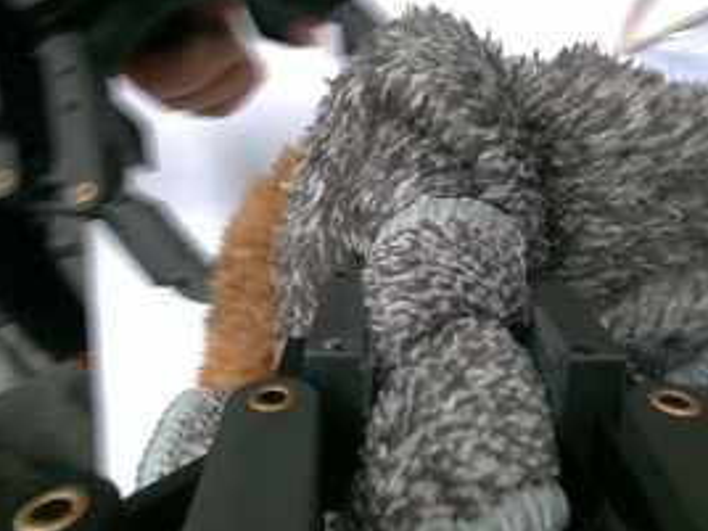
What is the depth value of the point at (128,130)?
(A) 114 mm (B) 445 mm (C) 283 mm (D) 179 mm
D
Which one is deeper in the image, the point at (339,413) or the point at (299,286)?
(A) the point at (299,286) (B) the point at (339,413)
A
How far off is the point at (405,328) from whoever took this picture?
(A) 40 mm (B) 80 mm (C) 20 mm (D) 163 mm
B
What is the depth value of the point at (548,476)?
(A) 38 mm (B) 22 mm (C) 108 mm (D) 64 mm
D
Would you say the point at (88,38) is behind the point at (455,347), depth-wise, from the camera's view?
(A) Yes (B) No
A
